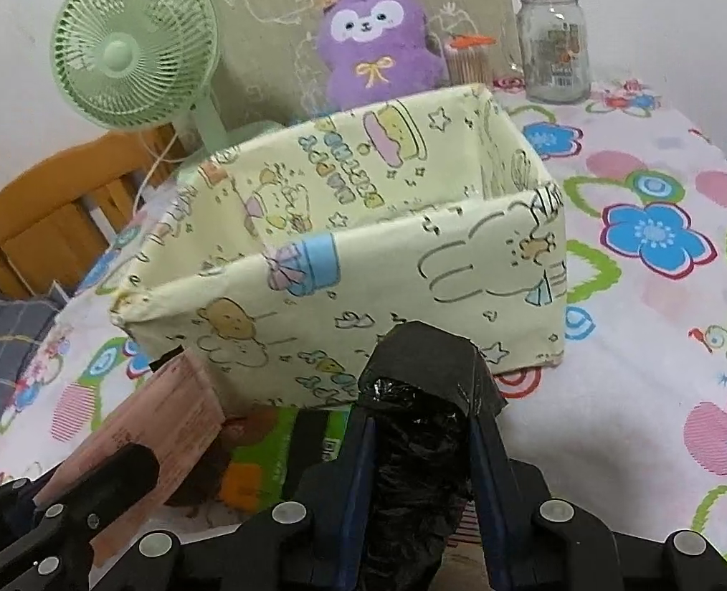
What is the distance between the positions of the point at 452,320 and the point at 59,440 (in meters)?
0.317

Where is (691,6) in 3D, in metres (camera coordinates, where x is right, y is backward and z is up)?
(0.451, -0.401, 0.434)

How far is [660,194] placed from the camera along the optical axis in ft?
0.901

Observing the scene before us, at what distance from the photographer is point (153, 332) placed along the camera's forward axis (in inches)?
7.06

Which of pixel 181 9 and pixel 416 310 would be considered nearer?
pixel 416 310

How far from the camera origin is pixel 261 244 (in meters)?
0.326

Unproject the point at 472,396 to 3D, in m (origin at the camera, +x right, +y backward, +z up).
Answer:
(0.031, -0.120, -0.029)

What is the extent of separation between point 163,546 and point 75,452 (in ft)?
0.295

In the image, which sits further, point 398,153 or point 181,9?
point 181,9

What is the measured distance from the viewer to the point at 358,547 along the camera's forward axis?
77 millimetres

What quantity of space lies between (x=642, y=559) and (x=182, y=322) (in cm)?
17.6

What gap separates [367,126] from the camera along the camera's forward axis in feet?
0.890

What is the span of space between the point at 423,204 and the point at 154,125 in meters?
0.367

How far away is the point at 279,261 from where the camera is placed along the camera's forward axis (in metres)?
0.158

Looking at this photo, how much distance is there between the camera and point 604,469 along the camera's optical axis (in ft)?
0.512

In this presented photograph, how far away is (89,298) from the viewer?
1.415 ft

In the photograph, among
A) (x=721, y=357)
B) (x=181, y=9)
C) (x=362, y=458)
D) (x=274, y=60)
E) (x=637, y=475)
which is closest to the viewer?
(x=362, y=458)

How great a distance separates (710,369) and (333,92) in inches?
18.93

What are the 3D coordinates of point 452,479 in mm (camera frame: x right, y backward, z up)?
(24, -113, -51)

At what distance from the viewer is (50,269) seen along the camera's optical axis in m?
0.901

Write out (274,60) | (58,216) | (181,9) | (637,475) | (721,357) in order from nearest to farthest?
(637,475) → (721,357) → (181,9) → (274,60) → (58,216)

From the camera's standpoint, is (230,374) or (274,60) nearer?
(230,374)

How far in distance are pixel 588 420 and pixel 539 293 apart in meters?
0.066
